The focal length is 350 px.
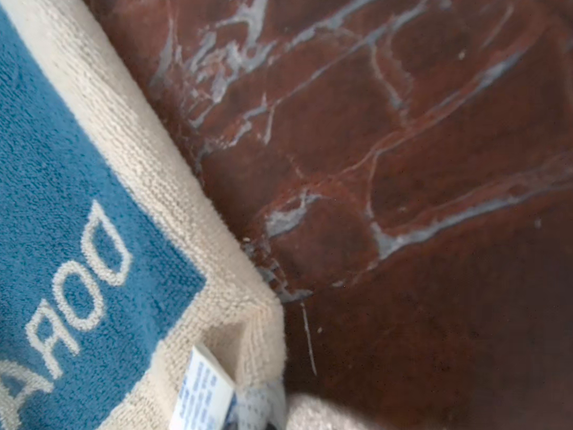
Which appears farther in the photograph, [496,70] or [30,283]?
[30,283]

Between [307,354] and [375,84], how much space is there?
0.072 meters

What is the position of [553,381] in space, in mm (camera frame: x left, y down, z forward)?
(-61, 36, 88)

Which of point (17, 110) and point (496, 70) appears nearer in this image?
point (496, 70)

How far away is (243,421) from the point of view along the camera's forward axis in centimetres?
8.5

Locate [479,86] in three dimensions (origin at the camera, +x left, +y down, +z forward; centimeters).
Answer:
(-4.3, -2.7, 8.7)

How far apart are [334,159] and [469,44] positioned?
0.037m

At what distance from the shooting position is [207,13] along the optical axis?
104 mm

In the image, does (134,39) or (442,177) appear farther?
(134,39)

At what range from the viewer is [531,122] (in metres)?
0.085

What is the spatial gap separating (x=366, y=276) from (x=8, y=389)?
0.148m

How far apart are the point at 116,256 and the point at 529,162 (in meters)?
0.116

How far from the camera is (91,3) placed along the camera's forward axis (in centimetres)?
11.4

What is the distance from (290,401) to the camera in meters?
0.108

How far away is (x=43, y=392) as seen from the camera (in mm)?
128

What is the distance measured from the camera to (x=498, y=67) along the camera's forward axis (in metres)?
0.086

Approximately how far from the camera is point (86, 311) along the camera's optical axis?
11.9cm

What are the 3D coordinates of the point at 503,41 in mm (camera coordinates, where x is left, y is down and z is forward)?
(-46, -35, 86)

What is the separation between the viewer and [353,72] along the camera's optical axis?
95mm

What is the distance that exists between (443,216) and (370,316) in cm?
3.1

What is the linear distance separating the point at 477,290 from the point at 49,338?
14.4 centimetres
